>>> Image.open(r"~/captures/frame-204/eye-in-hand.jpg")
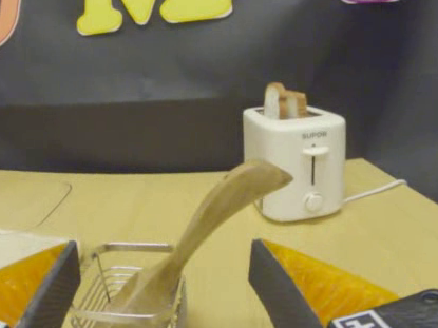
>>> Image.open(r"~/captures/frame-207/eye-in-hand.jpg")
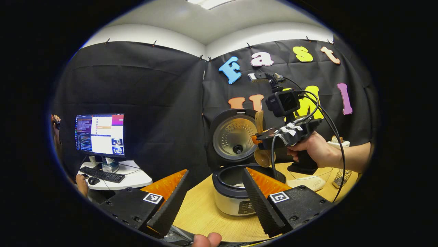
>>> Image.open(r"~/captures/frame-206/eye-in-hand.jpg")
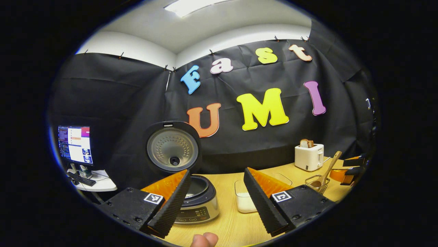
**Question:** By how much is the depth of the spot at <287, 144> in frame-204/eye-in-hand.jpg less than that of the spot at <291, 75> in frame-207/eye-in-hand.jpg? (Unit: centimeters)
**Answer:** 15.5 centimetres

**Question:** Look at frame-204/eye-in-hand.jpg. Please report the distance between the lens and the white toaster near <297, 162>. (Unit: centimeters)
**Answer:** Approx. 48.0 centimetres

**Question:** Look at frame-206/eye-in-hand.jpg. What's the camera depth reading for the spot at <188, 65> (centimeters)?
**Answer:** Approx. 102.5 centimetres

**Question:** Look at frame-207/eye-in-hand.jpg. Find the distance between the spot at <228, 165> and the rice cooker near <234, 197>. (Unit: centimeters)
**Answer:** Approx. 19.2 centimetres

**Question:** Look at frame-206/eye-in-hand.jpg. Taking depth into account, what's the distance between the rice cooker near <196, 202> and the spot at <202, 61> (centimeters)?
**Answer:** Approx. 124.2 centimetres

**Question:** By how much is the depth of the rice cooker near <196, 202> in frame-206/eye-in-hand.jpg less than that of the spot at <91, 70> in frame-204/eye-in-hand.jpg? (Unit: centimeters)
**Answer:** 50.0 centimetres

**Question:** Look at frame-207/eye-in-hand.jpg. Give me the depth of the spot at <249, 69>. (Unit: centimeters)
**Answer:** Approx. 85.2 centimetres

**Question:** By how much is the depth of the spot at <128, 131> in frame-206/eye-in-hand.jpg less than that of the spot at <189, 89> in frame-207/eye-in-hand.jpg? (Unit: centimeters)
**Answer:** 29.6 centimetres

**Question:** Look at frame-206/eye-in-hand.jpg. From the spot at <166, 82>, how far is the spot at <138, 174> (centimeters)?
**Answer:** Approx. 110.4 centimetres

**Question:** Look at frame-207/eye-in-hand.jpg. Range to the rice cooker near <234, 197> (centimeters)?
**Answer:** Approx. 20.1 centimetres

